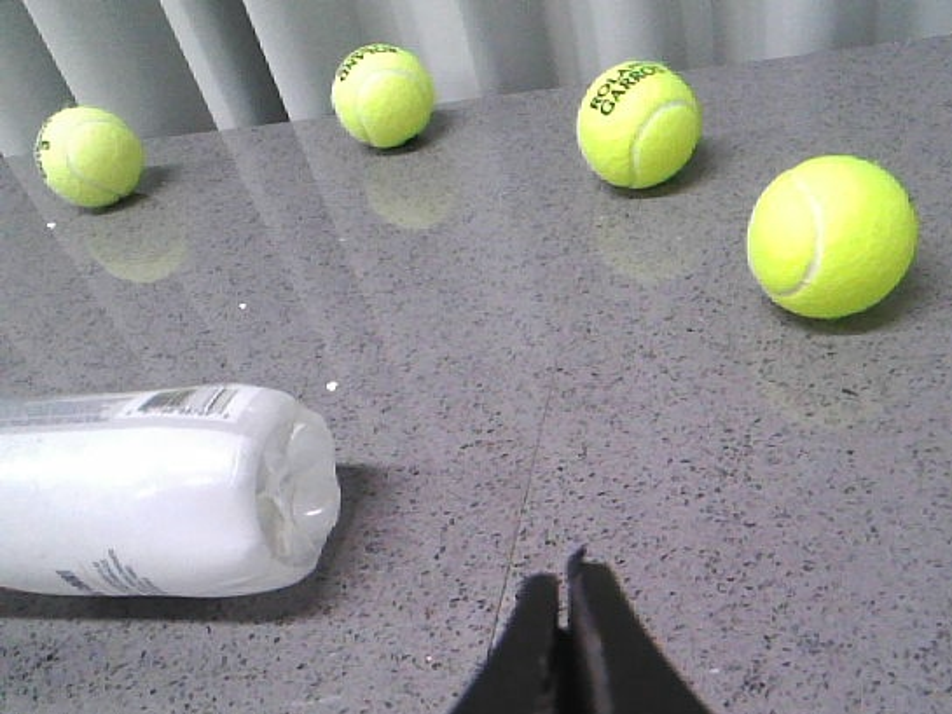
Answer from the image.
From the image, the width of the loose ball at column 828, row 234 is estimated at 7 centimeters.
